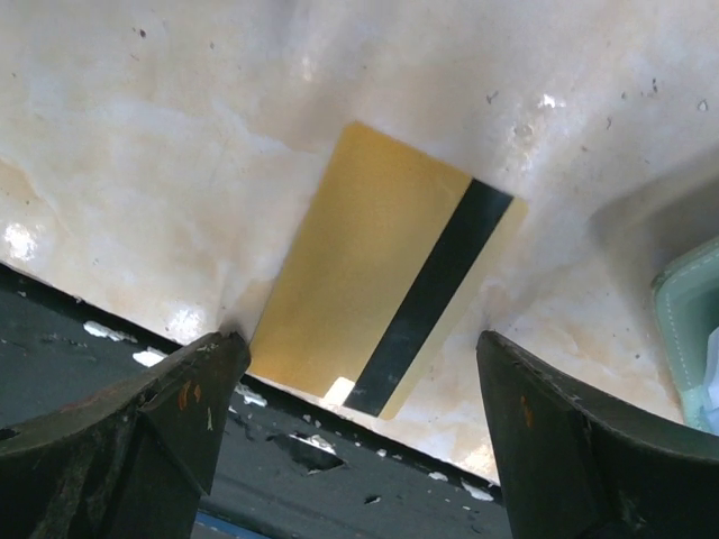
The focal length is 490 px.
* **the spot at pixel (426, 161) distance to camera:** 0.125 m
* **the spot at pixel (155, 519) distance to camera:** 0.092 m
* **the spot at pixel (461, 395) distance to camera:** 0.160 m
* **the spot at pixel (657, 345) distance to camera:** 0.151 m
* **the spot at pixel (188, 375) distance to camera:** 0.109 m
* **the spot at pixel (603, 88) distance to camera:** 0.116 m
